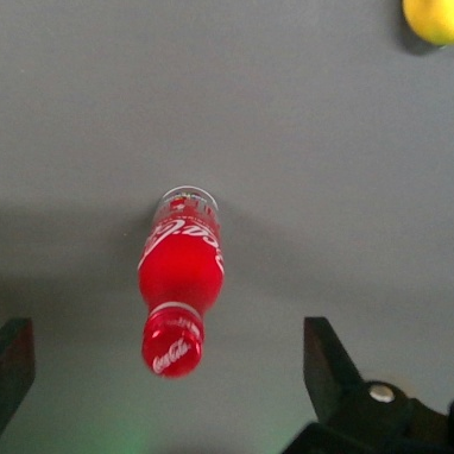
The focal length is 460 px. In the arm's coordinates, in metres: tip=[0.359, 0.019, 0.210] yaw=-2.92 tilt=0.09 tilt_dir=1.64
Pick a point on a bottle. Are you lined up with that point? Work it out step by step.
Bottle: pixel (182, 260)
Spot straight below the gripper: (184, 177)
Offset right in the picture ≈ 0.004 m
Offset up in the picture ≈ -0.011 m
Picture right, in the arm's axes = (cos(yaw), sin(yaw)) = (cos(-2.92), sin(-2.92)) = (-0.976, -0.220)
Picture up, in the arm's axes = (-sin(yaw), cos(yaw)) = (0.220, -0.976)
Move = offset right × picture right + offset up × picture up = 0.004 × (-0.976, -0.220) + (-0.011) × (0.220, -0.976) = (-0.006, 0.010) m
Target = tip + move = (0.359, 0.019) + (-0.006, 0.010) = (0.353, 0.029) m
Distance to move = √((-0.006)² + 0.010²) = 0.012 m
Lined up (within 0.02 m)? 0.012 < 0.02, so yes
